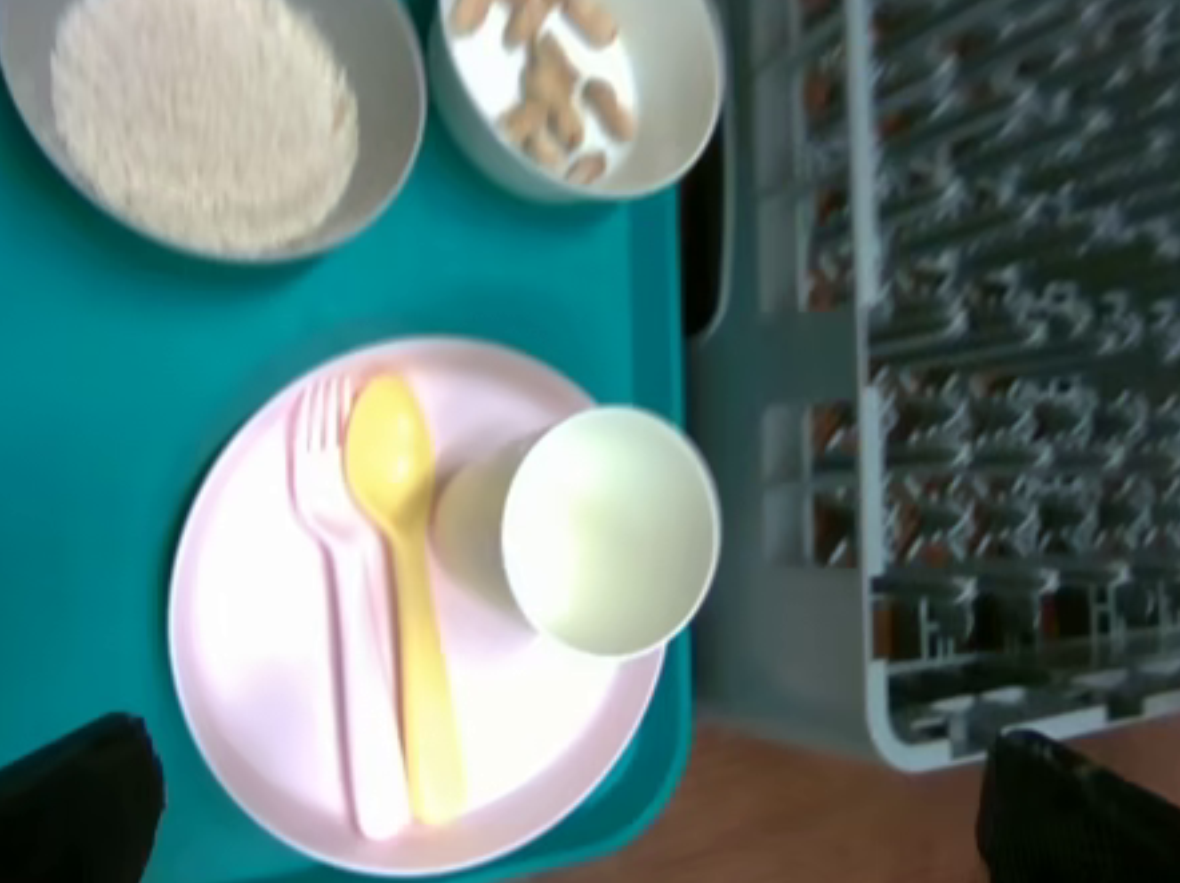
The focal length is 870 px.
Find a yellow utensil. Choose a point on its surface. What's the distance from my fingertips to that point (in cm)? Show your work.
Where the fingertips would meet: at (562, 760), depth ≈ 9.5 cm
Yellow utensil: at (388, 441), depth ≈ 30.9 cm
Forward = object depth - fingertip depth = 30.9 - 9.5 = 21.4 cm
Right of the fingertips ≈ -6.4 cm
Down from the fingertips ≈ -3.8 cm
Straight-line distance = sqrt(forward^2 + right^2 + down^2) = sqrt(21.4^2 + (-6.4)^2 + (-3.8)^2) = 22.7 cm
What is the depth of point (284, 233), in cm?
29.5
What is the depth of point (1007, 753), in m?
0.091
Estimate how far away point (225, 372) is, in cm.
29.5
